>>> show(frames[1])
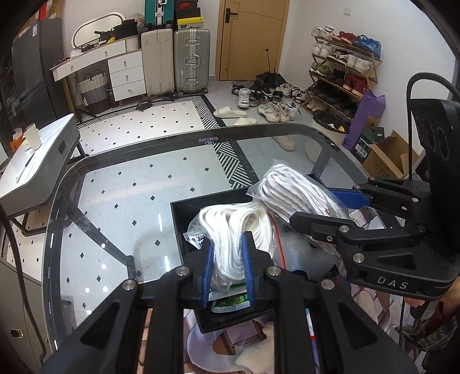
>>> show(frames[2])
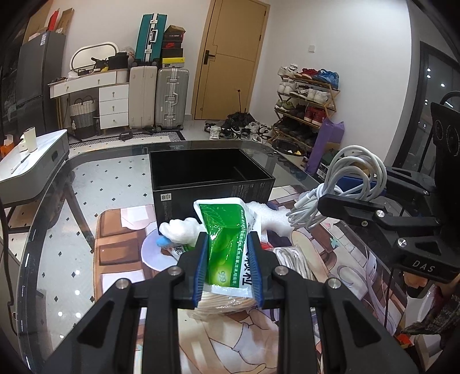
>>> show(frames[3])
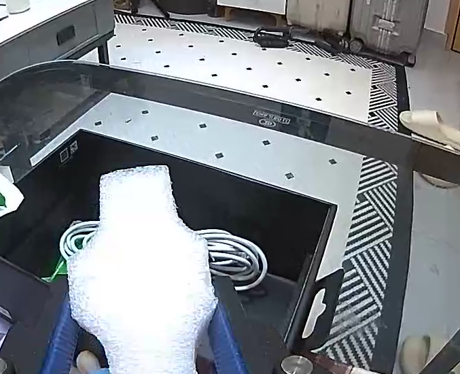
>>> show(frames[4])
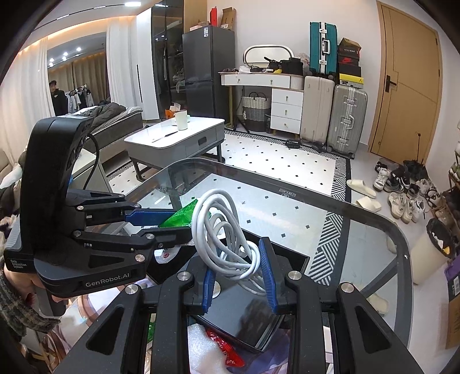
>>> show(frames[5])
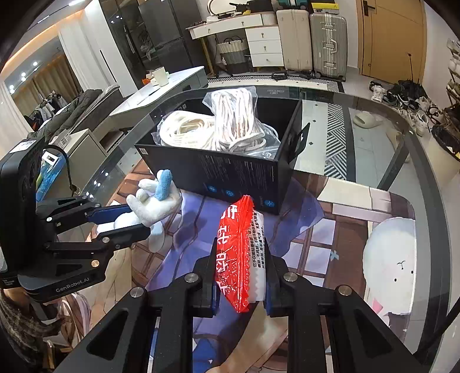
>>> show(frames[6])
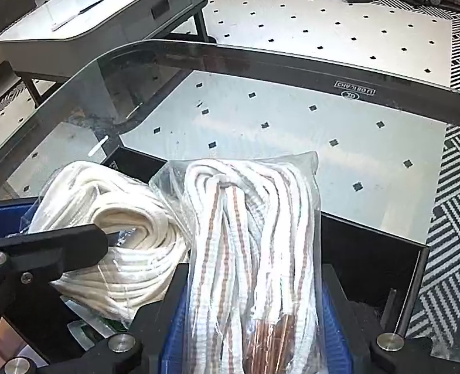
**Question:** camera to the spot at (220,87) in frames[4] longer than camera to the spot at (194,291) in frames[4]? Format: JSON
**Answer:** {"answer": true}

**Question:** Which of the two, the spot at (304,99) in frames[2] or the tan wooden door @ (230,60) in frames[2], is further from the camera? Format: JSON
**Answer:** {"answer": "tan wooden door @ (230,60) in frames[2]"}

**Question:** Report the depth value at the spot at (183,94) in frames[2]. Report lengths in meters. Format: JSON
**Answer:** {"answer_m": 1.66}

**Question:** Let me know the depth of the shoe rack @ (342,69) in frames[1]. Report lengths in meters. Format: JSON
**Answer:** {"answer_m": 1.08}

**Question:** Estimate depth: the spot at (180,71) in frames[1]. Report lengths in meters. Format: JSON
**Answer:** {"answer_m": 1.37}

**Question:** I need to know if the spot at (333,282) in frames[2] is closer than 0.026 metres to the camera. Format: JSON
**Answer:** {"answer": false}

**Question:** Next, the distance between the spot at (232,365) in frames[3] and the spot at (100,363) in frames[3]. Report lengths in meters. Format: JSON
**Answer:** {"answer_m": 0.13}

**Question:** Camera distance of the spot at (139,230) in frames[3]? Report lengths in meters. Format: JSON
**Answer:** {"answer_m": 0.12}

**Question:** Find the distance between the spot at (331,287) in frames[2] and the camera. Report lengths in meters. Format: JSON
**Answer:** {"answer_m": 0.06}

